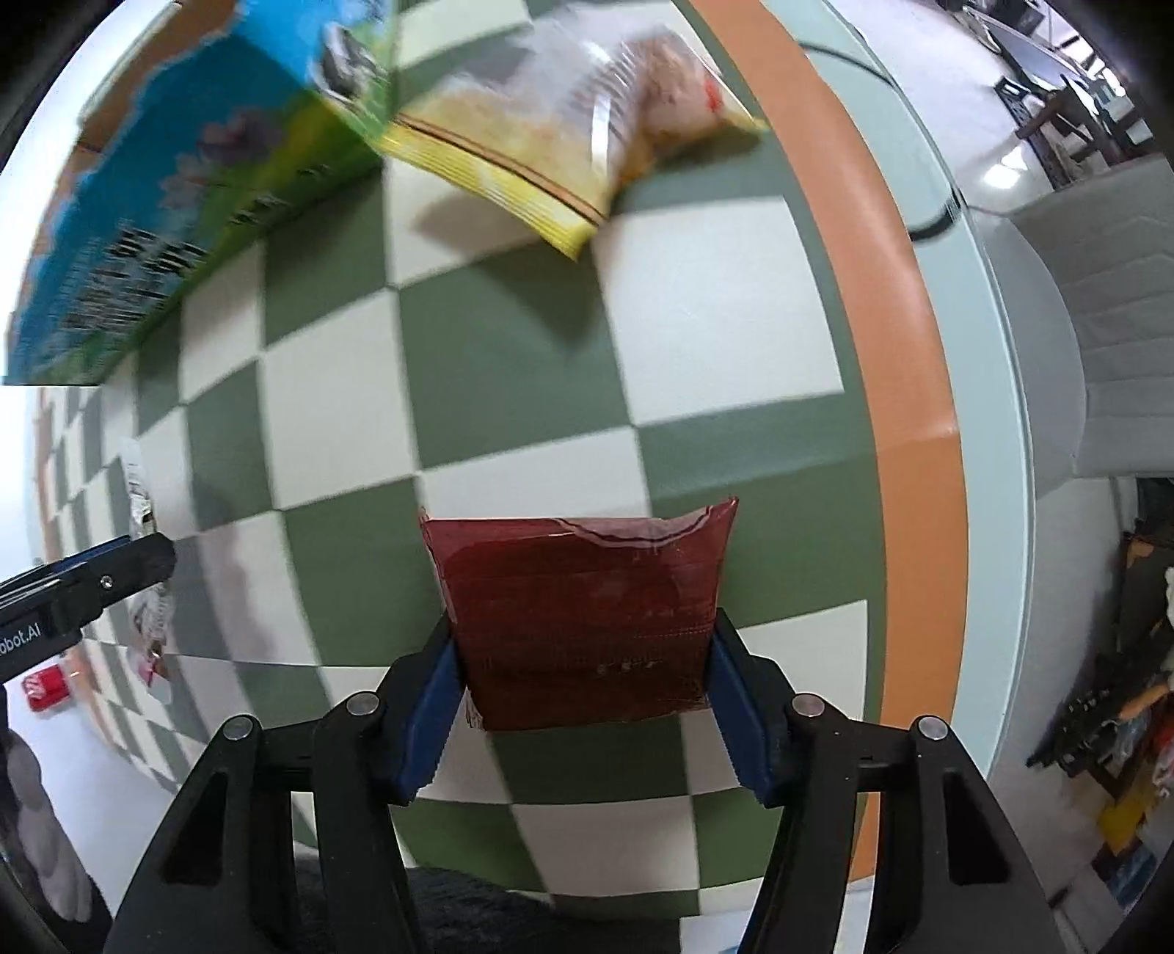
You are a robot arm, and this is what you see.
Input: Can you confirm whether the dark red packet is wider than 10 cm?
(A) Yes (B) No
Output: (B) No
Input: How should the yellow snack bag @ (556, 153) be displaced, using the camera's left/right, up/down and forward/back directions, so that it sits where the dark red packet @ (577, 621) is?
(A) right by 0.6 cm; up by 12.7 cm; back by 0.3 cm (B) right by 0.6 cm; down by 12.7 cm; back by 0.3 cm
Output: (B) right by 0.6 cm; down by 12.7 cm; back by 0.3 cm
